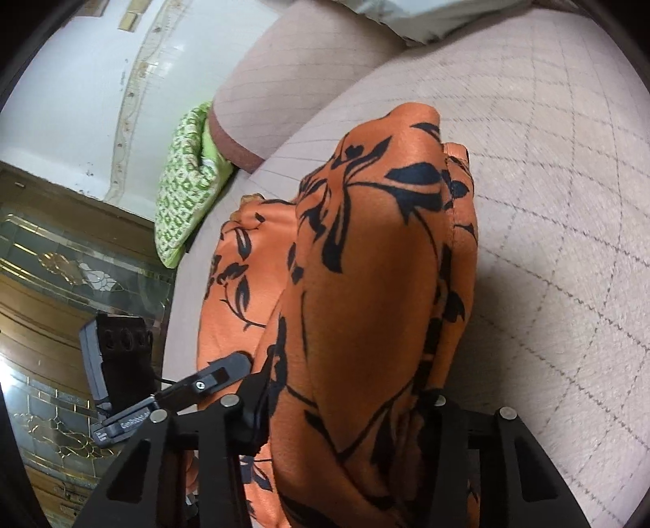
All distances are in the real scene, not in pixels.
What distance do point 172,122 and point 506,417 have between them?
120.8 cm

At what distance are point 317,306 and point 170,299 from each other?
1.476 m

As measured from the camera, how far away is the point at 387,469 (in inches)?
2.61

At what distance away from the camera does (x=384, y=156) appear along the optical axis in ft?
0.210

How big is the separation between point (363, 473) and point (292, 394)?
36 millimetres

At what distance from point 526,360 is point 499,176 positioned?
11.6 centimetres

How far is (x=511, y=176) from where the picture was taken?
0.395 ft

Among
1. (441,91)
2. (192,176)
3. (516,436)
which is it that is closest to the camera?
(516,436)

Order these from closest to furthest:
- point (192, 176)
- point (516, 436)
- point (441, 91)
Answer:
point (516, 436) → point (441, 91) → point (192, 176)

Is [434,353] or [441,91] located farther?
[441,91]

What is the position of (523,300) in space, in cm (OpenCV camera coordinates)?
(10.3, 0.9, 10.3)

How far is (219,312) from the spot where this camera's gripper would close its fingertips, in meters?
0.140

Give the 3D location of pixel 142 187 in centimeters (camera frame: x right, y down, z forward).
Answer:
(-104.0, -54.0, 103.9)

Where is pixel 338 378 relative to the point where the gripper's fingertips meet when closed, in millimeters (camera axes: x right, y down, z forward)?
(2, -12, -68)

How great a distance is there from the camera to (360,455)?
61 millimetres

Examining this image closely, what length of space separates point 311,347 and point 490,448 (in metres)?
0.071

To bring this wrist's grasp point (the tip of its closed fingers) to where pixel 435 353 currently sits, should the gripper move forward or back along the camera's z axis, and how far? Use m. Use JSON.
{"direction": "back", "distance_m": 0.052}

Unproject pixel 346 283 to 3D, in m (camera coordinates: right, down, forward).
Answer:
(0.005, 0.000, 0.062)

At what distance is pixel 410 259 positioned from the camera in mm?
62

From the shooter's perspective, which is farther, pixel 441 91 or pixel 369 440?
pixel 441 91

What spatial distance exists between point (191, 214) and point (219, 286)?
23.07 inches

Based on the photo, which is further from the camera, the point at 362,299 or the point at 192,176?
the point at 192,176

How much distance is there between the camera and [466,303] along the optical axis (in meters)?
0.078

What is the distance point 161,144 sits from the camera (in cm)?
82.3

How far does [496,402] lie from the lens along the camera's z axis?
0.097 meters

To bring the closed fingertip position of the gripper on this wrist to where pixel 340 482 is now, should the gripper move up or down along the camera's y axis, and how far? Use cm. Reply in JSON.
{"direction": "down", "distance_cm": 2.4}

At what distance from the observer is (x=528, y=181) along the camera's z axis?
0.110m
